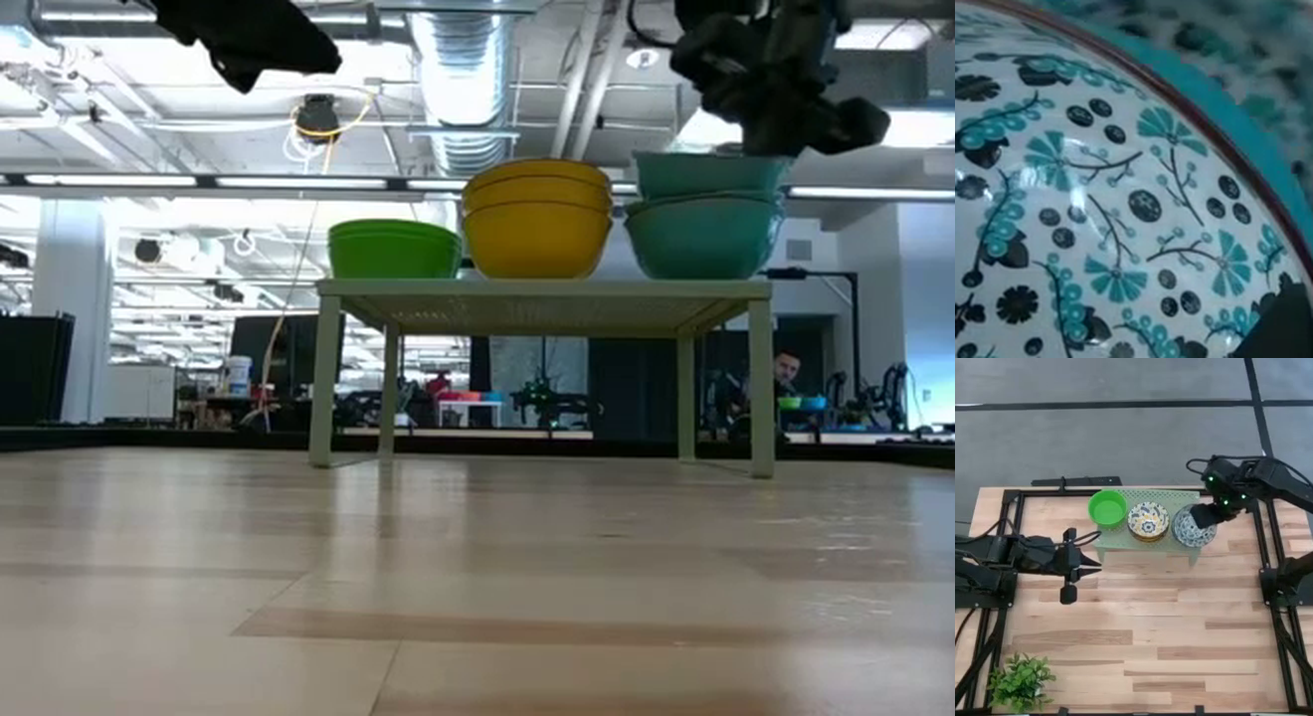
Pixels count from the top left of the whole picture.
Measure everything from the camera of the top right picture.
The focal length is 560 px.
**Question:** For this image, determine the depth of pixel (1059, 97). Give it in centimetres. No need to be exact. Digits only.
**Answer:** 14

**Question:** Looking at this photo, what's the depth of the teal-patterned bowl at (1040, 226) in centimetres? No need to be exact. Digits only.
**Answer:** 16

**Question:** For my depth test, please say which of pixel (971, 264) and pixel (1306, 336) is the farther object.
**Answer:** pixel (971, 264)

